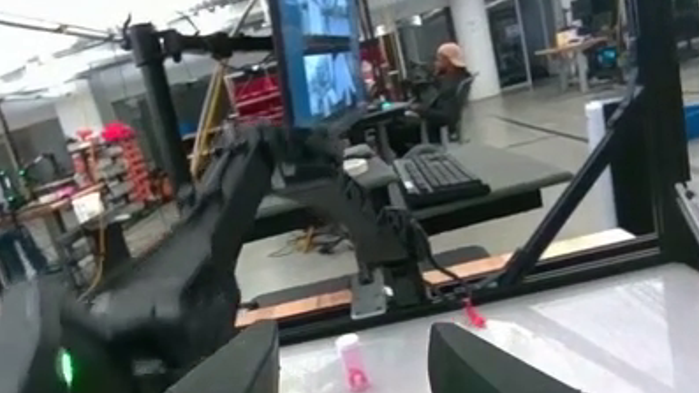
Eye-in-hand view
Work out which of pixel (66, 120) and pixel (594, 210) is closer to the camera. pixel (594, 210)
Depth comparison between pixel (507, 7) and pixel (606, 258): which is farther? pixel (507, 7)
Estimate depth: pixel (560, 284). 2.2 feet
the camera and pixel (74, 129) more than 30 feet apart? no
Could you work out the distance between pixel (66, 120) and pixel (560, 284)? 14.9 feet
